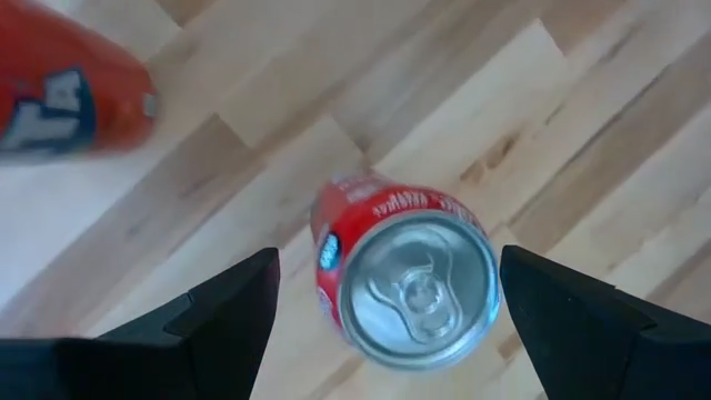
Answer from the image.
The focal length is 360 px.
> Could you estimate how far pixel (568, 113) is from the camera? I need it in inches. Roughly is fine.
10 inches
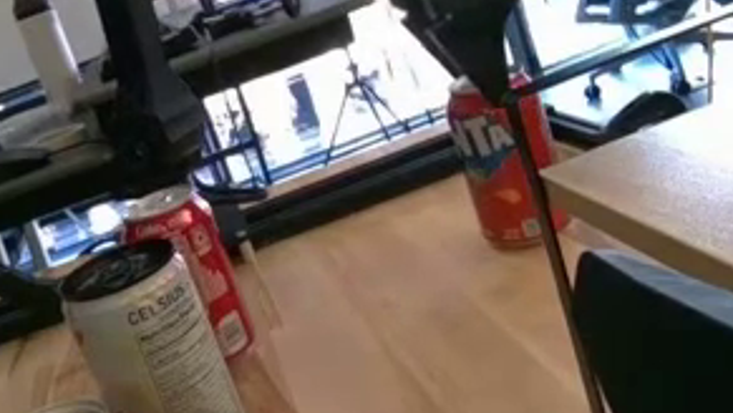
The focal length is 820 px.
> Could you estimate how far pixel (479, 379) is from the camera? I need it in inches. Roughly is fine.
19 inches
